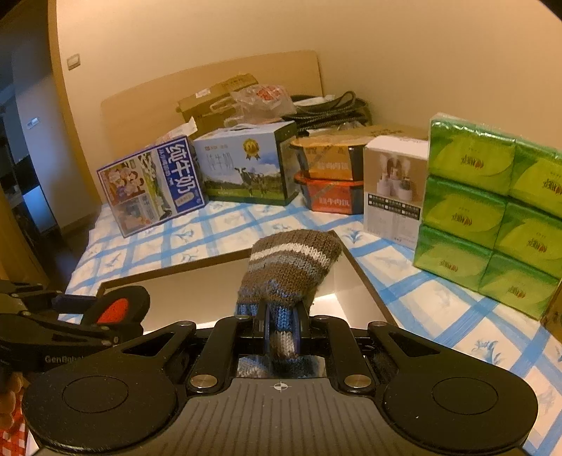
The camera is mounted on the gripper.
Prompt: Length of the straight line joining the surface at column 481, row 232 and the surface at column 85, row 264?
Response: 915 mm

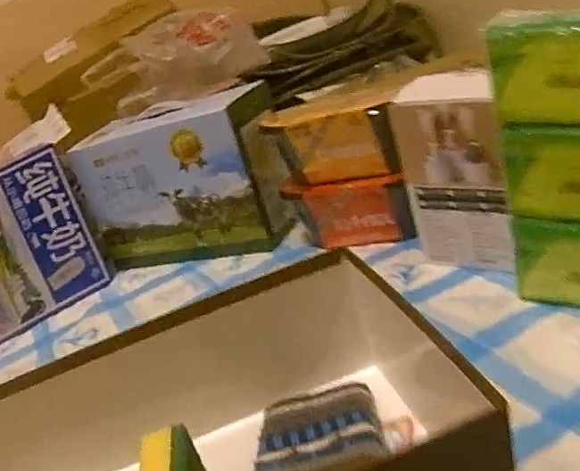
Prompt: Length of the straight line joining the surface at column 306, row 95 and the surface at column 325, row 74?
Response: 80 mm

